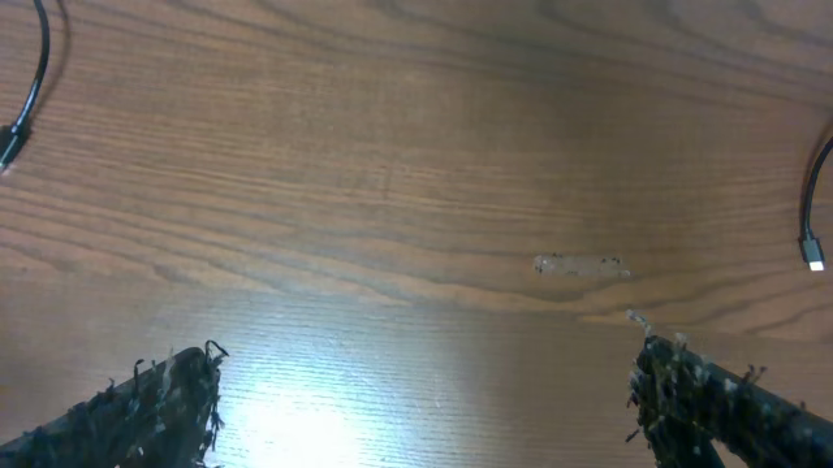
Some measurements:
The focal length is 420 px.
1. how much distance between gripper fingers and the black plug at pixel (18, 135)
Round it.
40 cm
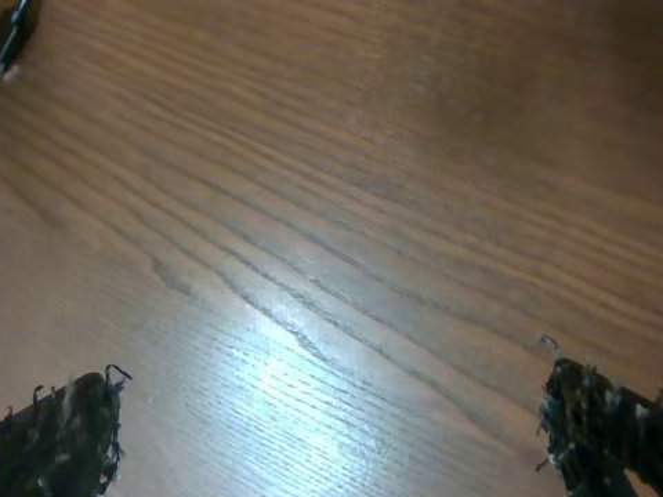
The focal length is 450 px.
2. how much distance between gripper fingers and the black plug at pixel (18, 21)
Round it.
27 cm
